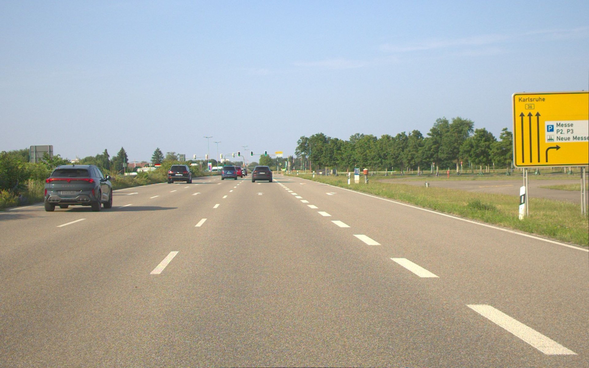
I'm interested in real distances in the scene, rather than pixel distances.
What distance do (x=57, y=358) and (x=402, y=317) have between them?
153 inches

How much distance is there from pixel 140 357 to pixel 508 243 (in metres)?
13.9

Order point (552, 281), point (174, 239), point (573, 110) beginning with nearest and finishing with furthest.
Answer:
point (552, 281) → point (174, 239) → point (573, 110)

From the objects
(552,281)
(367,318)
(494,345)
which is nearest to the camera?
(494,345)

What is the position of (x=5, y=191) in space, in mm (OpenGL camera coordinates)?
(-10535, -415, -38525)

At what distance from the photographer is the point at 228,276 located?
14791mm

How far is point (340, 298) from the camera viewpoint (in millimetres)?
12343

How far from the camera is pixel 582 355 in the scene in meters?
8.65

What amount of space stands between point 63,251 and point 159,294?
6663 millimetres

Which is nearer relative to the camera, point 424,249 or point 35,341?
point 35,341

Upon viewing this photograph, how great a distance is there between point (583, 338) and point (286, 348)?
2728 millimetres

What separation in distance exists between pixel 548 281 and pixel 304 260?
14.9ft

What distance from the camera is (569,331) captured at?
9894mm

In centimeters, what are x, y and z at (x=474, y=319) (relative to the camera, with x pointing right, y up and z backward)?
(185, -140, -1069)

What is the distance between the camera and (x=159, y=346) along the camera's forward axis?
9.11 metres

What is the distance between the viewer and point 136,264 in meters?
16.4

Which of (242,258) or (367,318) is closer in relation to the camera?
(367,318)

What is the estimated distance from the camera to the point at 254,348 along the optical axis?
8958 millimetres

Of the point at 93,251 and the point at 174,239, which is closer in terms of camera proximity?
the point at 93,251

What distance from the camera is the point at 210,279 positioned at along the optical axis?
1435 cm

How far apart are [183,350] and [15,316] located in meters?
2.74

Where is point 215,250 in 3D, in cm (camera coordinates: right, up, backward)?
(-141, -128, -1937)

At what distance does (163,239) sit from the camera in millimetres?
21890
